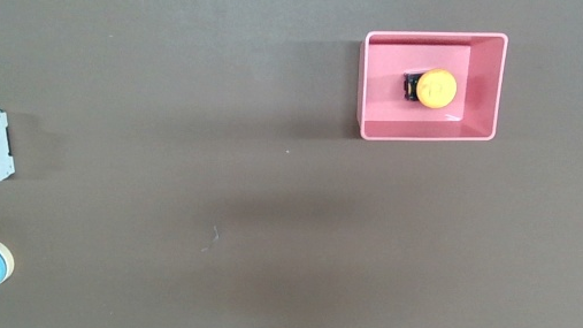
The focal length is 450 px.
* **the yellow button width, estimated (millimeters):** 39
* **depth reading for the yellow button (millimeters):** 445
